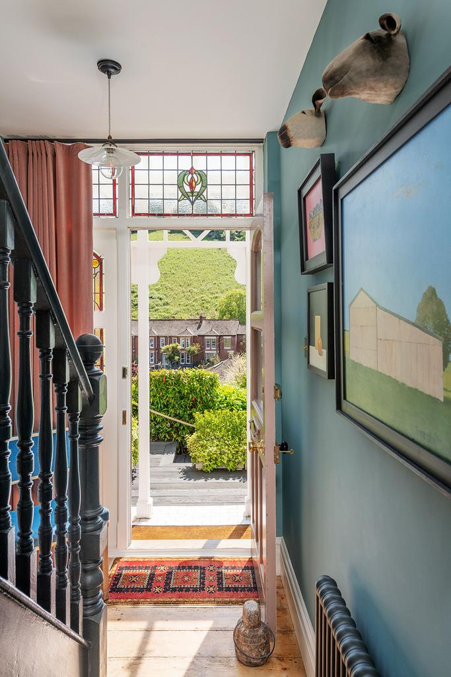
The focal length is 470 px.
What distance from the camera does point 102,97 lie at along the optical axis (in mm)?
2396

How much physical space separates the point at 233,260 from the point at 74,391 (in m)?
6.46

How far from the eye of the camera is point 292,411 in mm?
2480

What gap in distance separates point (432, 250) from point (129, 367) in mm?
2390

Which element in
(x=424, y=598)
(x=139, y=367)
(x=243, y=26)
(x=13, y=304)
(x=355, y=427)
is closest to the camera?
(x=424, y=598)

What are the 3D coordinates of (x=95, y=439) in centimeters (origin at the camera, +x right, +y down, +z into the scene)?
(-42, 32, 152)

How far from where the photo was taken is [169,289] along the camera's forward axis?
762 centimetres

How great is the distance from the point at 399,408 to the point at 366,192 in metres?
0.52

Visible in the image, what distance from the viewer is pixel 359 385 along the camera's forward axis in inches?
47.1

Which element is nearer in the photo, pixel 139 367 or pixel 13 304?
pixel 13 304

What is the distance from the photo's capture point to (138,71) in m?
2.15

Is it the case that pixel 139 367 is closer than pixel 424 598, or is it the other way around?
pixel 424 598

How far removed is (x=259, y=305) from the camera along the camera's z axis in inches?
100.0

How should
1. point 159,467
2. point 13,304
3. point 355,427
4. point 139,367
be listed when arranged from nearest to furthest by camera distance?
1. point 355,427
2. point 13,304
3. point 139,367
4. point 159,467

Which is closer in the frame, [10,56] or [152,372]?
[10,56]

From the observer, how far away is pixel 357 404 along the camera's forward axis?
3.98 ft

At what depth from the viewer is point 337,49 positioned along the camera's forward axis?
1557 millimetres

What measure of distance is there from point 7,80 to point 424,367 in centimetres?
233

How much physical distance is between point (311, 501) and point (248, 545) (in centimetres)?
122

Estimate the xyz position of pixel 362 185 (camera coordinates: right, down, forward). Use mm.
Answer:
(334, -374, 1154)

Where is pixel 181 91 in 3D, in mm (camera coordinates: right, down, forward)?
(-217, -1231, 2355)

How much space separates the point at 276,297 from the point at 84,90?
4.91 feet

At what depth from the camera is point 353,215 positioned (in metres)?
1.22
